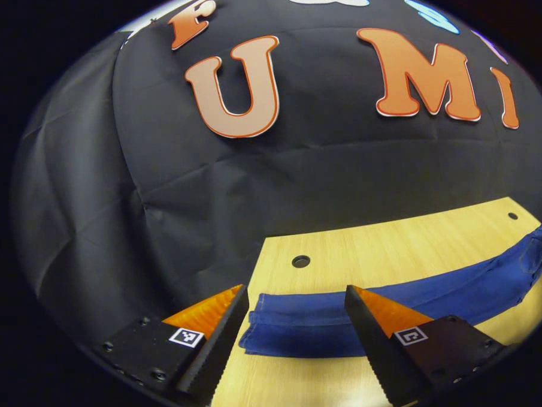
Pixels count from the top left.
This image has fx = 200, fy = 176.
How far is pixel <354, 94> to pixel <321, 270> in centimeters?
Approximately 53.4cm.
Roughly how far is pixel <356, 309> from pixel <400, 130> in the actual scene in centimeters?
Best guess: 48.2cm.
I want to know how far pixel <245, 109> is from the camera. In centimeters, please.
Roughly 42.1cm.
